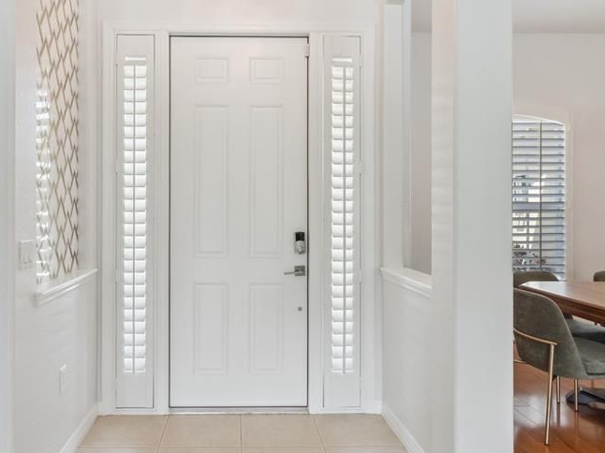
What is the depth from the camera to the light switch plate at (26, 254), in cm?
197.0
